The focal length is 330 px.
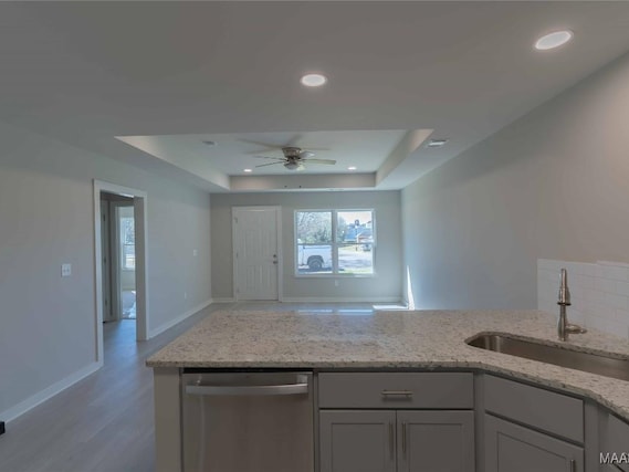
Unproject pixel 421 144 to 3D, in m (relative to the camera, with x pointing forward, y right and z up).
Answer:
(3.35, 1.09, 0.93)

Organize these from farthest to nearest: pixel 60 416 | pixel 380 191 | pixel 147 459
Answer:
pixel 380 191 > pixel 60 416 > pixel 147 459

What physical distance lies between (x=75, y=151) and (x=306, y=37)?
2.92 metres

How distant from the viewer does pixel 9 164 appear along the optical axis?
2627mm

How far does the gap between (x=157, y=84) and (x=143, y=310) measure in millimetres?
3496

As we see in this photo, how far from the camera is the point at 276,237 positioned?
701 centimetres

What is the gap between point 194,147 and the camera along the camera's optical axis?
14.1 feet

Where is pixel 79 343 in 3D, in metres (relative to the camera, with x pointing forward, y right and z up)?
(3.34, -2.37, -1.08)

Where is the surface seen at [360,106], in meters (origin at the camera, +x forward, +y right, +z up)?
(2.34, 0.33, 0.92)

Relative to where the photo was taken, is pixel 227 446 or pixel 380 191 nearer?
pixel 227 446

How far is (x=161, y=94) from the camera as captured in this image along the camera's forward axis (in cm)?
212

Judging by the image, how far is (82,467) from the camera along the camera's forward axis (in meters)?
2.05

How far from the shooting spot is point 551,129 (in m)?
2.22

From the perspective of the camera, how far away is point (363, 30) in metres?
1.46

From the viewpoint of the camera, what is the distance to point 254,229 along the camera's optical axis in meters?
7.02

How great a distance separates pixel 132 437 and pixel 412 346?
6.99 feet

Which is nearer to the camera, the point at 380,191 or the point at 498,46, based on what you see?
the point at 498,46

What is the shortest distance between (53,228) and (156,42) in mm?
2379

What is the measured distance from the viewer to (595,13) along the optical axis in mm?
1363

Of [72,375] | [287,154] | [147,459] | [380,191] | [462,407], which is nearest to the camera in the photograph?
[462,407]

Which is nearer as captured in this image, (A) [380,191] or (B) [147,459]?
(B) [147,459]

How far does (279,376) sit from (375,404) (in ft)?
1.41

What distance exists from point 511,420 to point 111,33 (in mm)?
2358
